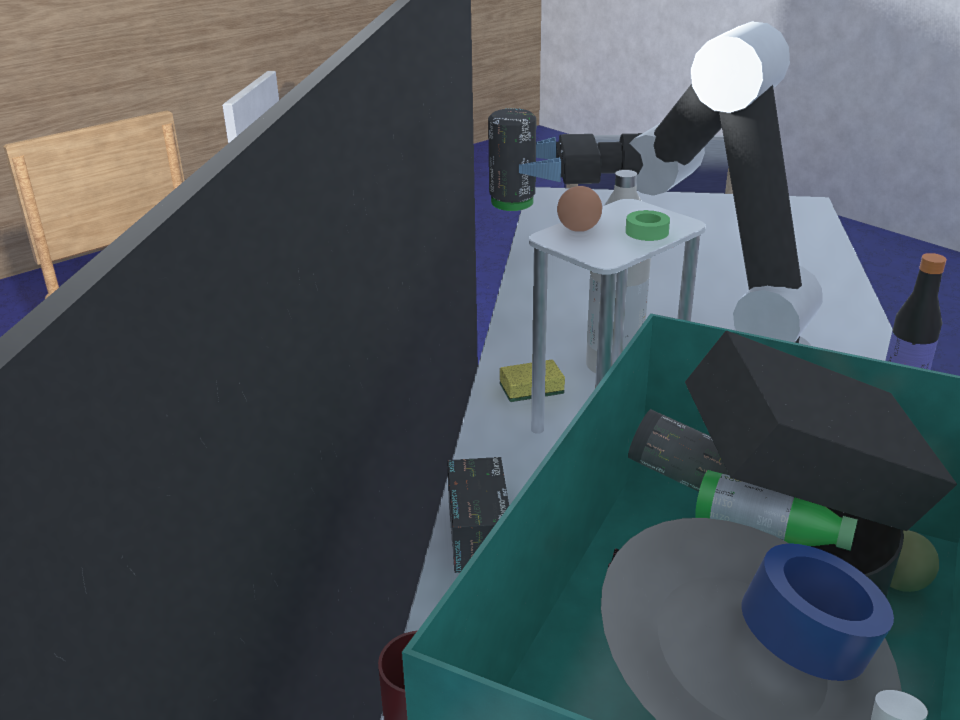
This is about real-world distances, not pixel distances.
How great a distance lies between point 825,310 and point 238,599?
3.813ft

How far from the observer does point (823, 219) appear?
1991mm

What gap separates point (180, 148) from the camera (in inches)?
152.81

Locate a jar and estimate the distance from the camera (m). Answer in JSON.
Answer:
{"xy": [508, 156], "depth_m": 1.538}

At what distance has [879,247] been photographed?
3.731 m

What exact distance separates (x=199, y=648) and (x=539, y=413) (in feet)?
2.086

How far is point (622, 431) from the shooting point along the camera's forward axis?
1.153 m

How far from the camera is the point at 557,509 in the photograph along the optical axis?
0.977 metres

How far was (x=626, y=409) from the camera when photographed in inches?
45.15

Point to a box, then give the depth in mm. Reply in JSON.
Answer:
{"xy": [815, 434], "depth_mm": 844}

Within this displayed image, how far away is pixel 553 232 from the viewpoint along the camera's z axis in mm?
1202

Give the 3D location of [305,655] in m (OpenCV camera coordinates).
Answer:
(-0.201, 0.340, 1.093)

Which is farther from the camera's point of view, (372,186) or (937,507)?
(372,186)

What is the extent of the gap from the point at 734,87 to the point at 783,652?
0.792 m

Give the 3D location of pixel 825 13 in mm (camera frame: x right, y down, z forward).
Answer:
(1367, -1371, 3761)

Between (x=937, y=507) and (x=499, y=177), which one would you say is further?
(x=499, y=177)

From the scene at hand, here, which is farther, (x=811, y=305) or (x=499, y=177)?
(x=499, y=177)

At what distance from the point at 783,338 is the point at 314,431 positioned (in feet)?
2.335

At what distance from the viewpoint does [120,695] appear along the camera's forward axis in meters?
0.661
